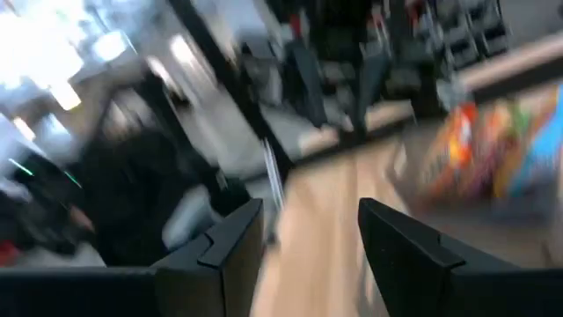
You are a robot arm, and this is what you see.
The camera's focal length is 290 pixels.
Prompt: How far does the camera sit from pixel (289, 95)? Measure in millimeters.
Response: Around 263 mm

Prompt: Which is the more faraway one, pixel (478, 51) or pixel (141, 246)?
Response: Pixel (478, 51)

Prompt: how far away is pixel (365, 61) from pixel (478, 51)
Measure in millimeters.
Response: Around 2141 mm

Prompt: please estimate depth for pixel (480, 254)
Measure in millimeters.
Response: Around 63 mm

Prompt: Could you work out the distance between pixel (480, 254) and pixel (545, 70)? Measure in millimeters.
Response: Around 680 mm

